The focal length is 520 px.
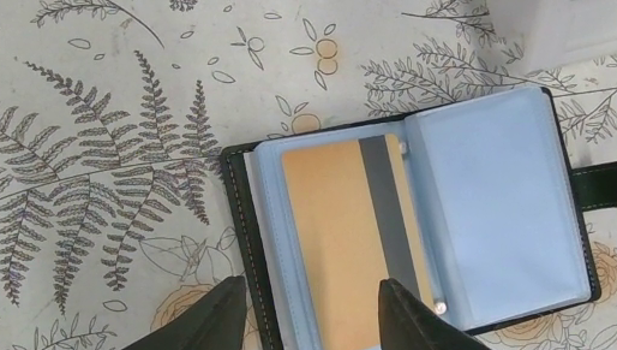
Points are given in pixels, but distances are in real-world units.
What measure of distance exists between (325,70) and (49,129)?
118 mm

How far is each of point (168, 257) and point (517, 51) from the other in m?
0.176

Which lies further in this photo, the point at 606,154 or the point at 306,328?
the point at 606,154

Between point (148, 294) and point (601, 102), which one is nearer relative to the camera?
point (148, 294)

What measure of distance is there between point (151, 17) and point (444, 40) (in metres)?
0.132

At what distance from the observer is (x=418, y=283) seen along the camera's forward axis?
0.708ft

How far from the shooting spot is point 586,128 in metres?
0.253

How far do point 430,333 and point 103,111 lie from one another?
17.1 cm

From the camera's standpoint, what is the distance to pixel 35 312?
20.2 centimetres

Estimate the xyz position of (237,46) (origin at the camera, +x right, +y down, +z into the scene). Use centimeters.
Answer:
(-3.1, -5.5, 23.1)

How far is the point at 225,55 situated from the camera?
229 mm

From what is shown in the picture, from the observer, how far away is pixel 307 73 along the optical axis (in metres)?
0.234

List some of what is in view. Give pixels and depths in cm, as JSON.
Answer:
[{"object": "card holder", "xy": [498, 219], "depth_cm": 22.1}]

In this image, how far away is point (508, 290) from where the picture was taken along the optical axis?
21.7 cm

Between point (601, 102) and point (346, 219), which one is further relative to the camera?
point (601, 102)

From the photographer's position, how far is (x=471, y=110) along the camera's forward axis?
223mm

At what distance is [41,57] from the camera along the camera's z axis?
217mm

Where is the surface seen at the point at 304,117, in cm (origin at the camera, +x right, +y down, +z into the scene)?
(-0.2, -2.5, 23.1)
